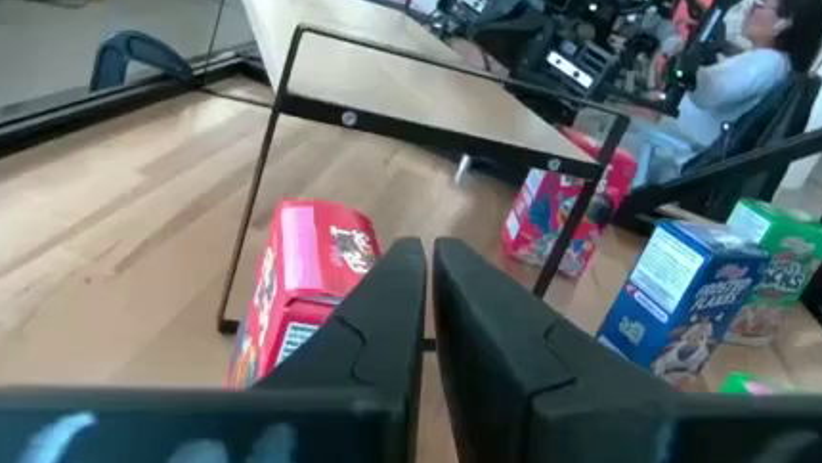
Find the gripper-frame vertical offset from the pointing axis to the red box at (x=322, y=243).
5.1 cm down
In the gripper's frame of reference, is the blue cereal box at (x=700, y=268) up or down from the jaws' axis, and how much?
13.9 cm down
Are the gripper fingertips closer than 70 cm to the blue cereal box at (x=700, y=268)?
yes
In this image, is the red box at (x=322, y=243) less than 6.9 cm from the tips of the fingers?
no
